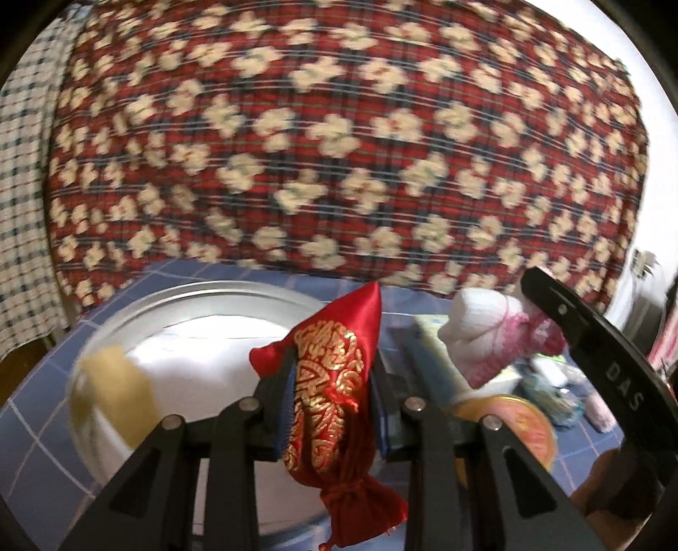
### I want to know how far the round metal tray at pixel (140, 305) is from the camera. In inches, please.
8.9 inches

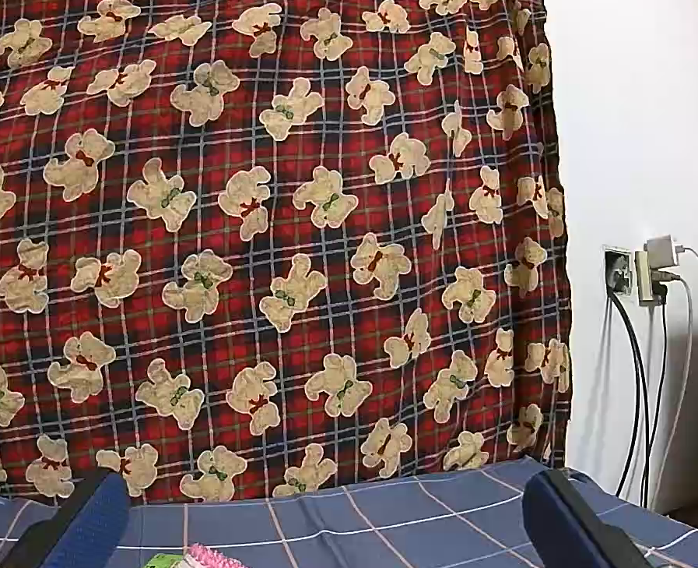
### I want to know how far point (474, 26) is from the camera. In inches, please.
25.2 inches

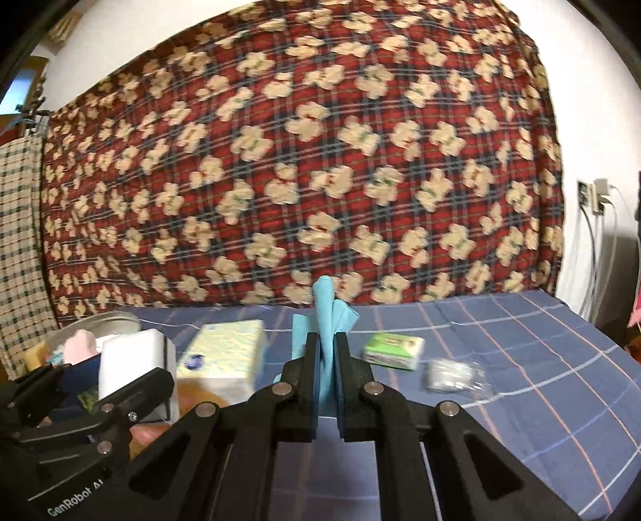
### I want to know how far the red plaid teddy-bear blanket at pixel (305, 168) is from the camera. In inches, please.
16.2 inches

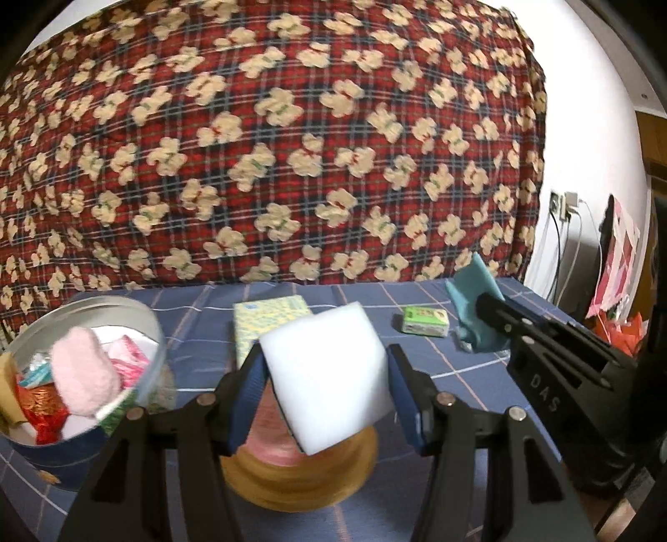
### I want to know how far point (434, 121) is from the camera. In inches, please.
16.3 inches

